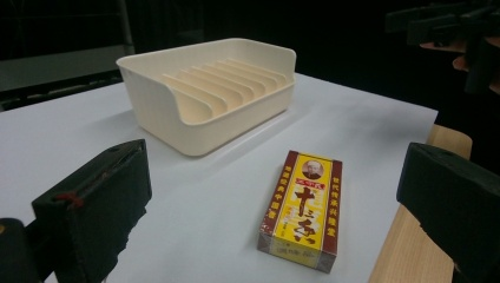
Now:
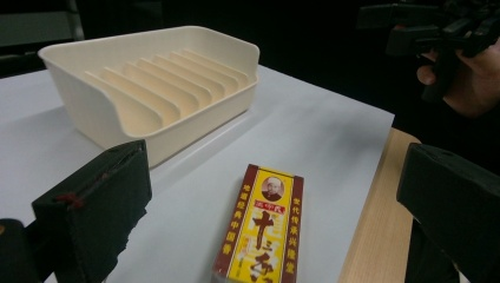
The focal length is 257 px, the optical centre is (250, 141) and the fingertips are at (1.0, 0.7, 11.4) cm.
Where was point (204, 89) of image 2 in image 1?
[247, 87]
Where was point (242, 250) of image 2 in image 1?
[285, 216]
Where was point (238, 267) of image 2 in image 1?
[283, 228]
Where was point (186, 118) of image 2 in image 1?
[233, 111]
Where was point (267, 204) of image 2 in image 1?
[307, 181]
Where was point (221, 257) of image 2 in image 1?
[266, 220]
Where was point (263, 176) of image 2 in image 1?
[303, 159]
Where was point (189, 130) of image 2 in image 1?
[235, 122]
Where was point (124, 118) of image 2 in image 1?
[182, 109]
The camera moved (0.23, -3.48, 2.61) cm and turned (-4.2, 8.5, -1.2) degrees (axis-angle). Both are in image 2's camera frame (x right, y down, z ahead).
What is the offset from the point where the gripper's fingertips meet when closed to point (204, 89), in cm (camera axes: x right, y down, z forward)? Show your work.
In image 1: (247, 87)
Lens distortion: small
Corrected for the turn = (247, 87) rotated by (4.2, -8.5, 1.2) degrees = (209, 66)
Shift in y = 66 - 89 = -23 px
Pixels from centre = 66 - 141 = -75 px
Depth = (focal length · move down - pixels from centre · move ahead) / shift = (257 · (-3.48) - (-75) · 2.61) / (-23) = (-894.36 - (-195.75)) / (-23) = -698.61 / (-23) = 30.4 cm
Right of the camera = (x - centre x) · depth / focal length = (204 - 250) · 30.4 / 257 = -5.4 cm
Down from the camera = (y - centre y) · depth / focal length = (89 - 141) · 30.4 / 257 = -6.2 cm
From the fingertips = (right, down, depth) - fingertips = (-5.4, -6.2, 30.4) - (1.0, 0.7, 11.4) = (-6.4, -6.9, 19.0) cm
Is that point where the fingertips would close? no
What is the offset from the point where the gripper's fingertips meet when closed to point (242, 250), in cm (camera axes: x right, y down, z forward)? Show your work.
In image 1: (285, 216)
Lens distortion: small
Corrected for the turn = (285, 216) rotated by (4.2, -8.5, 1.2) degrees = (245, 196)
Shift in y = 196 - 250 = -54 px
Pixels from centre = 196 - 141 = 55 px
Depth = (focal length · move down - pixels from centre · move ahead) / shift = (257 · (-3.48) - 55 · 2.61) / (-54) = (-894.36 - 143.55) / (-54) = -1037.91 / (-54) = 19.2 cm
Right of the camera = (x - centre x) · depth / focal length = (242 - 250) · 19.2 / 257 = -0.6 cm
Down from the camera = (y - centre y) · depth / focal length = (250 - 141) · 19.2 / 257 = 8.1 cm
From the fingertips = (right, down, depth) - fingertips = (-0.6, 8.1, 19.2) - (1.0, 0.7, 11.4) = (-1.6, 7.4, 7.8) cm
Is that point where the fingertips would close? no
